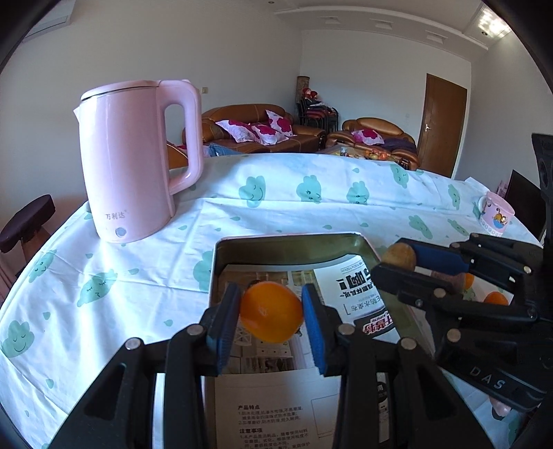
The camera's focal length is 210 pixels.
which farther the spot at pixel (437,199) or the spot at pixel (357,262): The spot at pixel (437,199).
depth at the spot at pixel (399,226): 0.305 metres.
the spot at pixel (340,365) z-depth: 0.063 metres.
